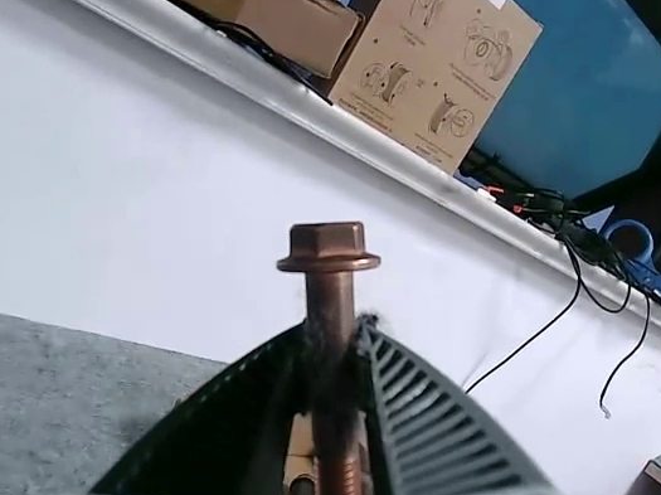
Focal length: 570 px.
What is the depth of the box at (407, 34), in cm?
58.0
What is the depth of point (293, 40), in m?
0.412
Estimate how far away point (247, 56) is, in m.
0.418
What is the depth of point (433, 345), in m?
0.693
